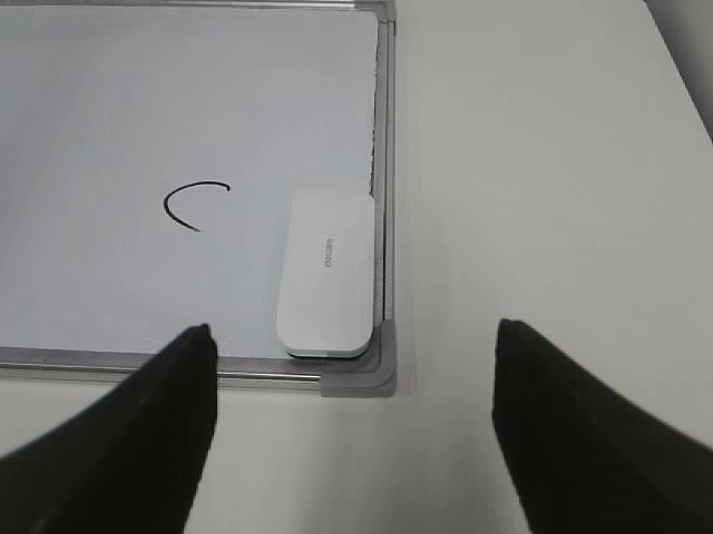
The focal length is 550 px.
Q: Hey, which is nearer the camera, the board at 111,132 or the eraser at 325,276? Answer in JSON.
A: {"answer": "eraser"}
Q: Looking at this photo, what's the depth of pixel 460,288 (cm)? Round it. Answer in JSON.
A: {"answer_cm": 39}
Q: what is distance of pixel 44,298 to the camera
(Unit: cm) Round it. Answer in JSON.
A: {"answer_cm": 39}
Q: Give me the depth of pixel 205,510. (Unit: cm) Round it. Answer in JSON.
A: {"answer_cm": 31}
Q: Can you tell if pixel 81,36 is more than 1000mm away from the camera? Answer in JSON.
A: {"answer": false}
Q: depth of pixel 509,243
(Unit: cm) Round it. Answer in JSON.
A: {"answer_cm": 42}
